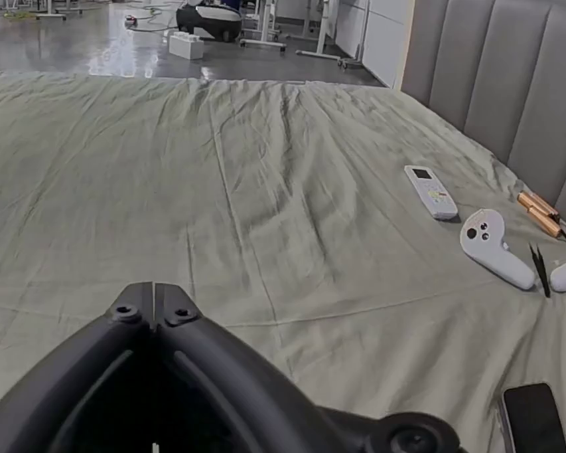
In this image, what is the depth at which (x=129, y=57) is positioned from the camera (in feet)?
9.216

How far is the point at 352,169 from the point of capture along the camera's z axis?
2.115ft

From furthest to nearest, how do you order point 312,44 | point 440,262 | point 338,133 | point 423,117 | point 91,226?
point 312,44
point 423,117
point 338,133
point 440,262
point 91,226

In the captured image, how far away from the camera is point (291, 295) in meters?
0.397

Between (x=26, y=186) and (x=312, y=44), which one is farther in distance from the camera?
(x=312, y=44)

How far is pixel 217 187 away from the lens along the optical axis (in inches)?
20.72

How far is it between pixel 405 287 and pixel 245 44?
3.785 meters

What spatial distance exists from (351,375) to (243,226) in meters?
0.224

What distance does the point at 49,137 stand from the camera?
0.540 m

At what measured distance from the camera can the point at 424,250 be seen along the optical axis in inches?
19.55

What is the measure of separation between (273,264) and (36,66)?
3098 millimetres

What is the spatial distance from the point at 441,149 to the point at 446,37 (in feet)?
1.058

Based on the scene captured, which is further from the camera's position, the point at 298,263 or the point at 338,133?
the point at 338,133

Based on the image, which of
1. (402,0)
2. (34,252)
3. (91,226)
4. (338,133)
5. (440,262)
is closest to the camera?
(34,252)

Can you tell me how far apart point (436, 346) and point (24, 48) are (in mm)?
4016

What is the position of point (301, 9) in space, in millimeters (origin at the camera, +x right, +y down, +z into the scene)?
(431, -3048, 4890)

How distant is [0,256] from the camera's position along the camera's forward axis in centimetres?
32.4

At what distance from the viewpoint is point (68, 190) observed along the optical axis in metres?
0.443

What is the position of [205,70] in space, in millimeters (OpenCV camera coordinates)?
(-569, -1201, 2692)

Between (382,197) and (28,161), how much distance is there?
547 mm

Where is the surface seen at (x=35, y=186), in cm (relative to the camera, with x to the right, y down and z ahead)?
(-32.9, -4.2, 42.9)

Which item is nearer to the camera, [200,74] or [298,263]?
[298,263]

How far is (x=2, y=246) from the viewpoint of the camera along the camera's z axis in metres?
0.334
